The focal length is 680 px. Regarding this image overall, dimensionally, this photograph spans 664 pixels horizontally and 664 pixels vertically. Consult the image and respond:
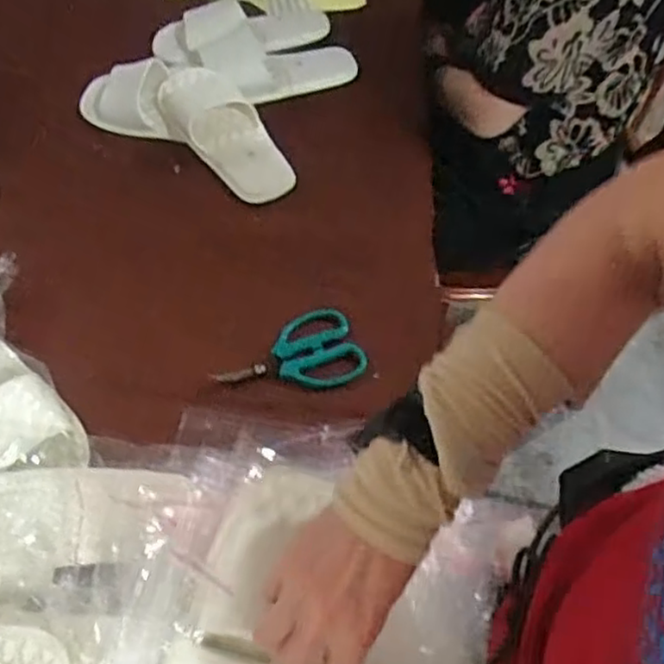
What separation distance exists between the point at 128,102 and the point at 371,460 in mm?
678

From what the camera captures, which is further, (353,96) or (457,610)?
(353,96)

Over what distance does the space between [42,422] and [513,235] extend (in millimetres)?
806

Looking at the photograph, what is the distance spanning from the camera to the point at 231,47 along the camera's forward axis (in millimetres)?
917

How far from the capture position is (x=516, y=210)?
1106 millimetres

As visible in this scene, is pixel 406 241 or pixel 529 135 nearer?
pixel 406 241

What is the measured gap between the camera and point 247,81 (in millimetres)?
909

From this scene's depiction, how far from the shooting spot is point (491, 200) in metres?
1.09

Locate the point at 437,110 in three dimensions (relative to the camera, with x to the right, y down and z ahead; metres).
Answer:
(0.147, -0.313, 0.992)

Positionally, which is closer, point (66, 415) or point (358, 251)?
point (66, 415)

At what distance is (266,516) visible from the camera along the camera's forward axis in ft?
1.61

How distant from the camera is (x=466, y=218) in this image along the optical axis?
1110mm

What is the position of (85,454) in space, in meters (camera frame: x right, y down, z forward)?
(-0.226, 0.112, 0.608)

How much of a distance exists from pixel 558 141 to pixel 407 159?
0.29 m

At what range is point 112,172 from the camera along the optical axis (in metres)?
0.85

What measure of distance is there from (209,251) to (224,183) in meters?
0.08

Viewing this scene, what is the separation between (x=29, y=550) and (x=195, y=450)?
0.16 meters

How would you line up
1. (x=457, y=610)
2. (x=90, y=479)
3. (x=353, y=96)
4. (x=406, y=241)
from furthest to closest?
1. (x=353, y=96)
2. (x=406, y=241)
3. (x=90, y=479)
4. (x=457, y=610)

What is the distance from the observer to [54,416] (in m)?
0.60

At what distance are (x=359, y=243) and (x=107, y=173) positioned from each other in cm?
32.7

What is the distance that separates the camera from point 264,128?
2.823 ft

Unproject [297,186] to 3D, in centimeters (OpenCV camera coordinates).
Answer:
(-4.3, -17.4, 82.9)

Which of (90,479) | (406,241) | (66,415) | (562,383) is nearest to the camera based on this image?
(562,383)
